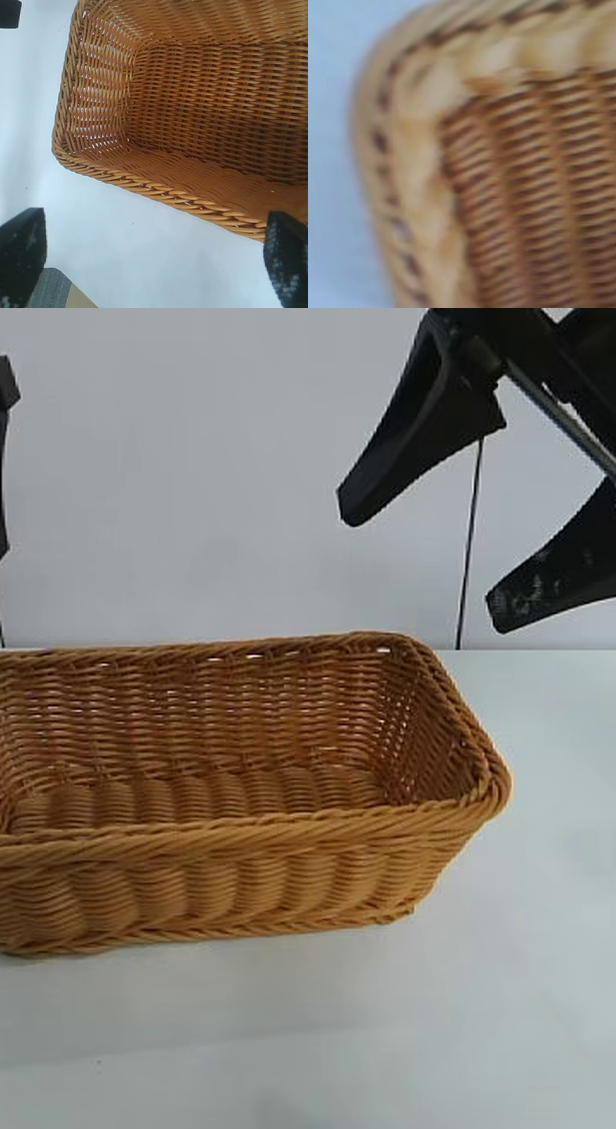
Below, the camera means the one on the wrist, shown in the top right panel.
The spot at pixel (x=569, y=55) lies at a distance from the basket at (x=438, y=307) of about eighty-three millimetres.
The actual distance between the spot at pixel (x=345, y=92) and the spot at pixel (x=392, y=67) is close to eighty-four millimetres.
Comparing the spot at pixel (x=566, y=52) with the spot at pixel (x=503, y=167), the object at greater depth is the spot at pixel (x=503, y=167).
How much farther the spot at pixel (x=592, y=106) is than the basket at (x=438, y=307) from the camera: eighty-three millimetres.
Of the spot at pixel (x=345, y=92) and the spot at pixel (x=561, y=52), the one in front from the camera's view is the spot at pixel (x=561, y=52).
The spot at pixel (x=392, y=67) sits two hundred three millimetres from the camera.
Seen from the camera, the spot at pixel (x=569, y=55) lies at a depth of two hundred ten millimetres.
